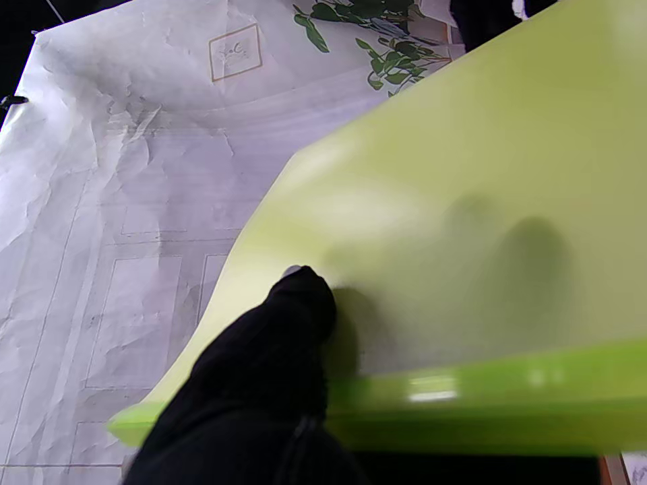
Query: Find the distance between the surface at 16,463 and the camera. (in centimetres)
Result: 55.6 cm
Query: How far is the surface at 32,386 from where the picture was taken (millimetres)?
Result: 601 mm
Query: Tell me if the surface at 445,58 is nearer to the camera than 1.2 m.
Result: yes
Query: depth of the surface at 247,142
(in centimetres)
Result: 74.7 cm
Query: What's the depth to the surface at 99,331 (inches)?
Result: 24.5 in
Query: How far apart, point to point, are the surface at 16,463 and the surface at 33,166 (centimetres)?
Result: 56.5 cm
